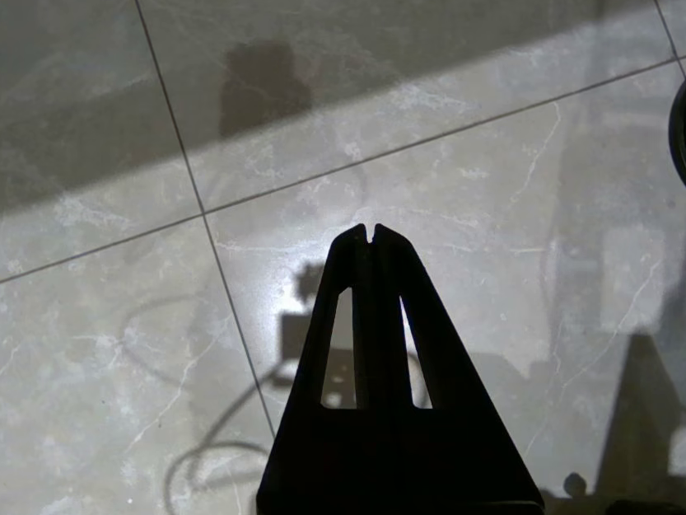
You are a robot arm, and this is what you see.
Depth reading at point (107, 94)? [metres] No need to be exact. Point (107, 94) lies at roughly 0.66 metres from the camera.
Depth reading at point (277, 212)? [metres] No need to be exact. Point (277, 212) lies at roughly 0.65 metres from the camera.
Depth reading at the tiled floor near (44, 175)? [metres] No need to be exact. The tiled floor near (44, 175) lies at roughly 0.65 metres from the camera.
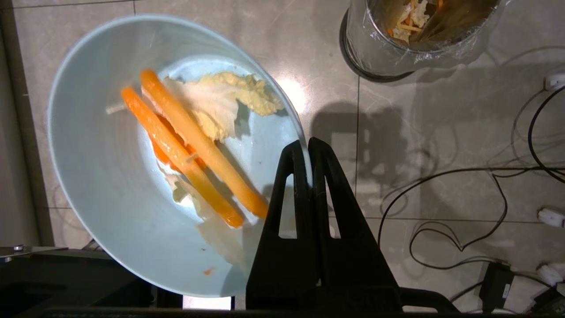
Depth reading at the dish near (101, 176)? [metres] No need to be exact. The dish near (101, 176) lies at roughly 0.14 metres from the camera.
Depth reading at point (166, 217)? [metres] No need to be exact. Point (166, 217) lies at roughly 0.16 metres from the camera.
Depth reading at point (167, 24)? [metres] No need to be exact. Point (167, 24) lies at roughly 0.10 metres from the camera.
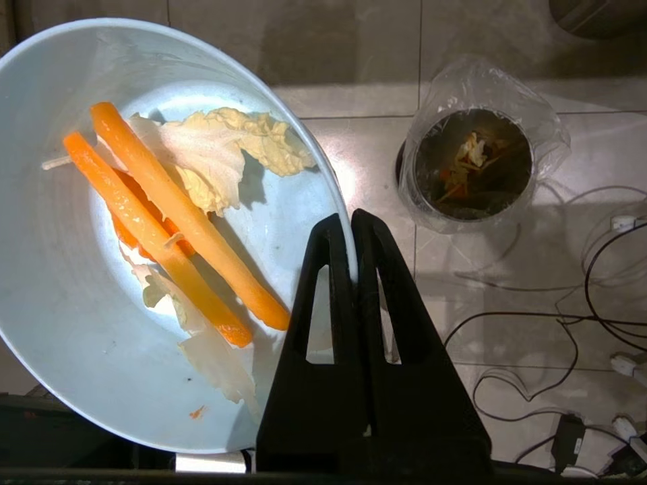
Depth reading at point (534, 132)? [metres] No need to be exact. Point (534, 132) lies at roughly 0.74 metres from the camera.
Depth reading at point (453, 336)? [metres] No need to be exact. Point (453, 336) lies at roughly 1.09 metres from the camera.
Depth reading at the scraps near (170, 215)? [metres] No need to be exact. The scraps near (170, 215) lies at roughly 0.14 metres from the camera.
